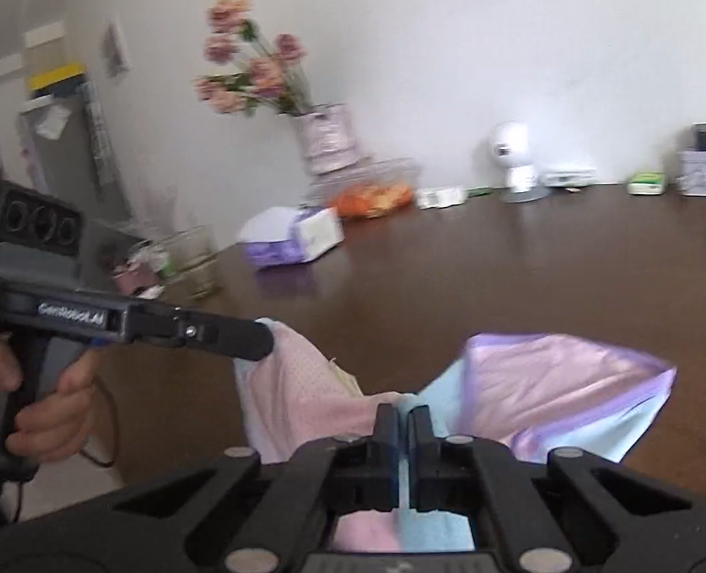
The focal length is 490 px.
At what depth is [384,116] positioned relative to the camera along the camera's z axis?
43.04 inches

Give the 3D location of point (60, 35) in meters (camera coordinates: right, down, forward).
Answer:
(-2.336, -1.949, 3.075)

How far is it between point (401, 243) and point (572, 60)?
1.398ft

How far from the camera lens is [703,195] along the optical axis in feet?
1.87

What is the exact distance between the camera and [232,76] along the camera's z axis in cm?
115.0

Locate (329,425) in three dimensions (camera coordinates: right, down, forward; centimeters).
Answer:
(-0.9, 4.8, 17.1)

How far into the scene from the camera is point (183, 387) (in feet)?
1.78

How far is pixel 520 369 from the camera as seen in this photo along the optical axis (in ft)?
1.14

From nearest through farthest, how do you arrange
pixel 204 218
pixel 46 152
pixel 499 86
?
pixel 499 86, pixel 204 218, pixel 46 152

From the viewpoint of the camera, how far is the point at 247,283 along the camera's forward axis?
841 millimetres

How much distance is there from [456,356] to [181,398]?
0.30m

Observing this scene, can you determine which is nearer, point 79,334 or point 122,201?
point 79,334

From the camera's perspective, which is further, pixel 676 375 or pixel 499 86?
pixel 499 86

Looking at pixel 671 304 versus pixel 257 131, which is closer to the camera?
pixel 671 304

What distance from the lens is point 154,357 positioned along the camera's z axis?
0.66 metres

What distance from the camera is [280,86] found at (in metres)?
1.07

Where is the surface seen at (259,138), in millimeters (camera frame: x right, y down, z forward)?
(-310, -479, 1564)

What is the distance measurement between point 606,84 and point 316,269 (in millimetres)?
561

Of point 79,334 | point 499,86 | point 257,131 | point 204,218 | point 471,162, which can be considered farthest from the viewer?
point 204,218

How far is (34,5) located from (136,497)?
3977mm

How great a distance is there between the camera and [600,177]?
772 millimetres

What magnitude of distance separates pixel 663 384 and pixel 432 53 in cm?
84.0

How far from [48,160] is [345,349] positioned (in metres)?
3.16
